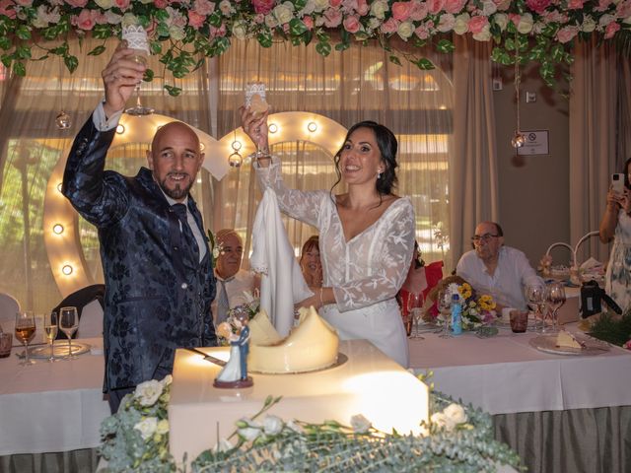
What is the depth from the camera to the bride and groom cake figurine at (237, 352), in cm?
153.5
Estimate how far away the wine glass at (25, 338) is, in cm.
324.4
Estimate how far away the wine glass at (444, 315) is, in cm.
380.7
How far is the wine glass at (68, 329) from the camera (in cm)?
328.7
